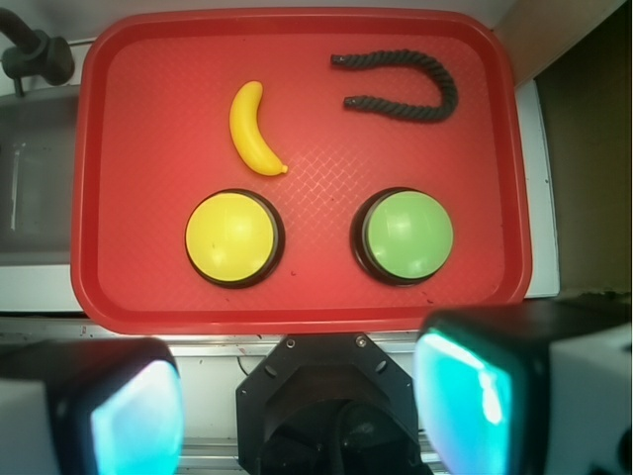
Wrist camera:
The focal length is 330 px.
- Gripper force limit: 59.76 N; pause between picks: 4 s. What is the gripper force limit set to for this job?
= 59.76 N
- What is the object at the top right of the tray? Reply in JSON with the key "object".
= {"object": "dark rope"}
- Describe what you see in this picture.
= A red tray holds a toy banana, a dark piece of rope, a yellow button and a green button, with parts of a gripper showing at the bottom.
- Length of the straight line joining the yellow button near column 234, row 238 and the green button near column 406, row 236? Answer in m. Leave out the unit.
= 0.135
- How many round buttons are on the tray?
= There are two round buttons on the tray.
